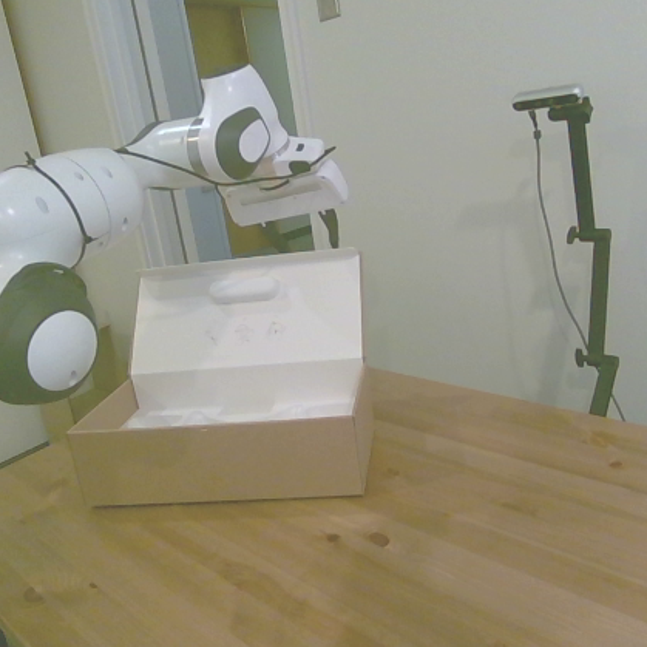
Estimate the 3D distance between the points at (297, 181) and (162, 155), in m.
0.200
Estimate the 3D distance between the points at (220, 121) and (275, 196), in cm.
19.4
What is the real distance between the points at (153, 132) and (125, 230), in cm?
25.0
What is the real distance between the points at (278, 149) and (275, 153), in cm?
0.8
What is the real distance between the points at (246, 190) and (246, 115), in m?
0.170
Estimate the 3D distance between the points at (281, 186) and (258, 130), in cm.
12.7
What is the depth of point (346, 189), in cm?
95.1
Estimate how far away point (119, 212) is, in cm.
62.1
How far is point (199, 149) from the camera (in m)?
0.792
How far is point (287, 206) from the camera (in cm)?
97.2
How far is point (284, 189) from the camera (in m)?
0.953
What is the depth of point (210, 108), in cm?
80.8
